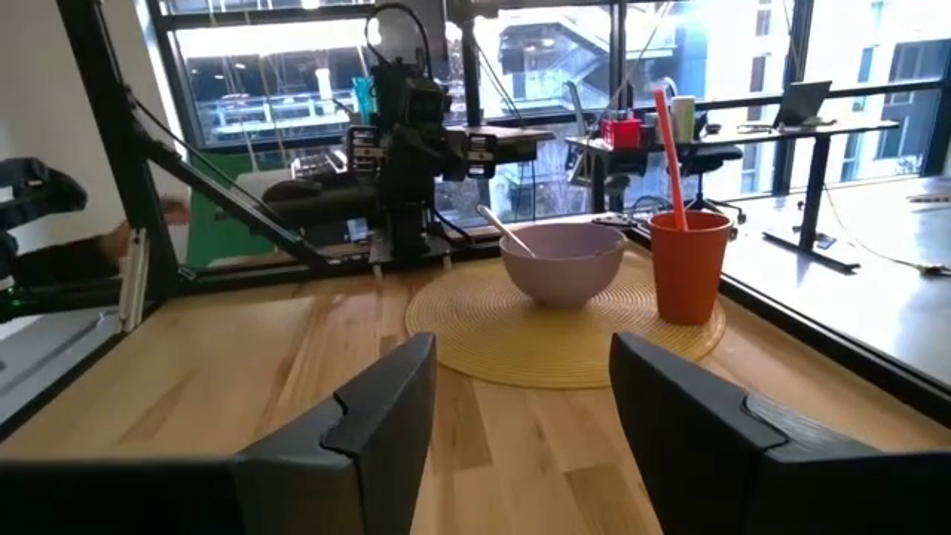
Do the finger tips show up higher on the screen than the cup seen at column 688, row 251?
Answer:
no
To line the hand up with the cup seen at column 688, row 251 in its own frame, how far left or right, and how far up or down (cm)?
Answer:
18.9 centimeters to the right, then 9.5 centimeters down
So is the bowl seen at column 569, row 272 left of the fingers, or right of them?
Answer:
right
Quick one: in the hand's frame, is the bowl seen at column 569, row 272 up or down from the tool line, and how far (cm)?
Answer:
12.8 centimeters down
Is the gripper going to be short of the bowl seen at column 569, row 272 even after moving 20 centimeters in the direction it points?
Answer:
yes
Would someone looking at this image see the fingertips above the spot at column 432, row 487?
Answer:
yes
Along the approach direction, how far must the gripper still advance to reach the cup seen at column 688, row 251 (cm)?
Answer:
35.5 centimeters
